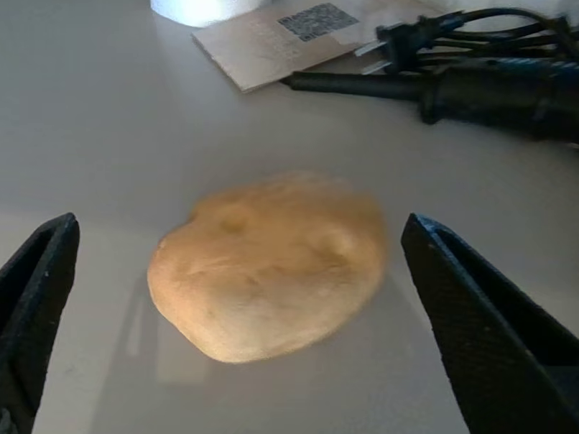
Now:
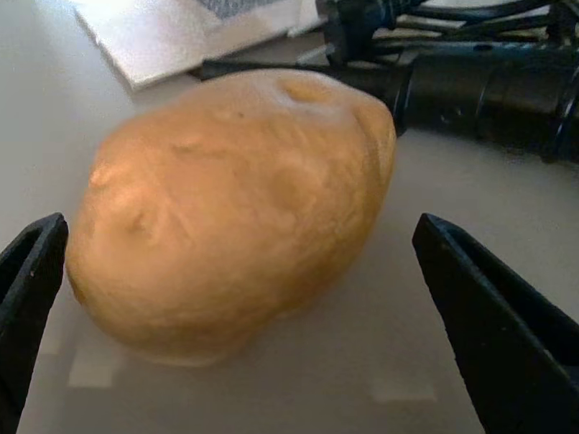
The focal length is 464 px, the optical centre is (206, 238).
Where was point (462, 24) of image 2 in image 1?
[486, 43]
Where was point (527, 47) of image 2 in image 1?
[521, 62]
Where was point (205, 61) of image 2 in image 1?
[294, 72]
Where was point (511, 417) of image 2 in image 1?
on the gripper
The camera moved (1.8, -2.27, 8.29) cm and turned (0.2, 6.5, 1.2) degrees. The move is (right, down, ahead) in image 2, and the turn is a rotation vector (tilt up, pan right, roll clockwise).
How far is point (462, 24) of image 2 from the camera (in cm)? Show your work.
In image 1: (486, 43)
Lens distortion: small
With the camera's turn undone = (486, 43) rotated by (-0.2, -6.5, -1.2) degrees = (414, 51)
Parallax in x = 414 − 462 = -48 px
Pixels from centre = 414 − 206 = 208 px
Depth = (focal length × move right − pixels from centre × move ahead) ÷ parallax = (464 × 1.8 − 208 × 8.29) ÷ (-48) = (835.2 − 1724.32) ÷ (-48) = -889.12 ÷ (-48) = 18.5 cm
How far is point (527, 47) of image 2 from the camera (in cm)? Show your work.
In image 1: (521, 62)
Lens distortion: small
With the camera's turn undone = (521, 62) rotated by (-0.2, -6.5, -1.2) degrees = (446, 70)
Parallax in x = 446 − 527 = -81 px
Pixels from centre = 446 − 206 = 240 px
Depth = (focal length × move right − pixels from centre × move ahead) ÷ parallax = (464 × 1.8 − 240 × 8.29) ÷ (-81) = (835.2 − 1989.6) ÷ (-81) = -1154.4 ÷ (-81) = 14.3 cm
